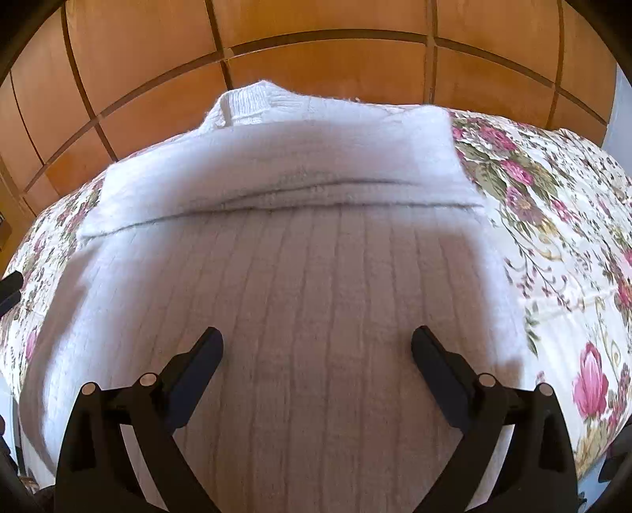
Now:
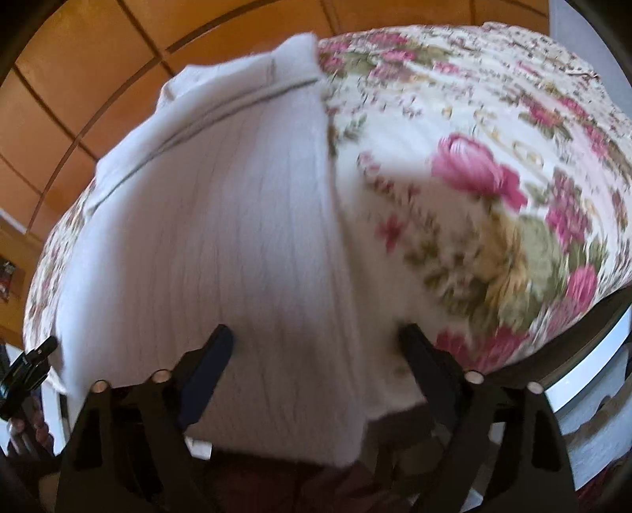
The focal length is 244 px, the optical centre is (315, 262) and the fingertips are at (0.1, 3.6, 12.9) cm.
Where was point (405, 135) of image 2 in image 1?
[562, 340]
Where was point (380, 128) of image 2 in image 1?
[548, 326]
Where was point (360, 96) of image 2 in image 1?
[516, 248]
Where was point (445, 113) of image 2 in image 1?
[581, 305]
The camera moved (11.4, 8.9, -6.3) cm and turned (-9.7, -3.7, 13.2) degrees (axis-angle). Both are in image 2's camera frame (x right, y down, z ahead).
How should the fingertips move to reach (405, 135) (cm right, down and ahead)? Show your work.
Match in image 1: (562, 340)
Lens distortion: too large to triangulate
Estimated depth ≈ 14.4 cm
Right of the camera ≈ 6.3 cm
Down from the camera ≈ -8.9 cm
From the fingertips = (right, down, depth) − fingertips = (6.3, -8.9, 14.4) − (0.1, 3.6, 12.9) = (6.2, -12.5, 1.5) cm
Between the fingers? no
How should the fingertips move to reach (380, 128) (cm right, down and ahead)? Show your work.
Match in image 1: (548, 326)
Lens distortion: too large to triangulate
Estimated depth ≈ 15.4 cm
Right of the camera ≈ 4.8 cm
Down from the camera ≈ -9.9 cm
From the fingertips = (right, down, depth) − fingertips = (4.8, -9.9, 15.4) − (0.1, 3.6, 12.9) = (4.7, -13.5, 2.5) cm
Between the fingers? no
